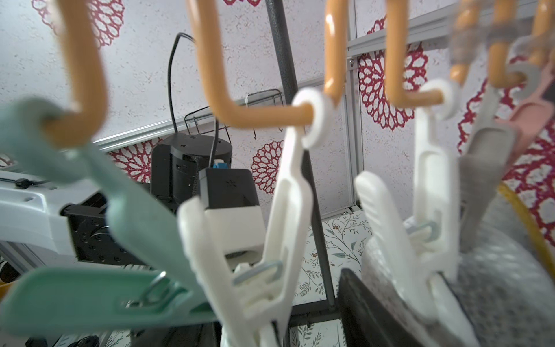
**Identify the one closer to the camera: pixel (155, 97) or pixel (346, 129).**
pixel (155, 97)

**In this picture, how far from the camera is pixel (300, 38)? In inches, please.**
19.0

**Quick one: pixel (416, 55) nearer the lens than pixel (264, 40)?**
Yes

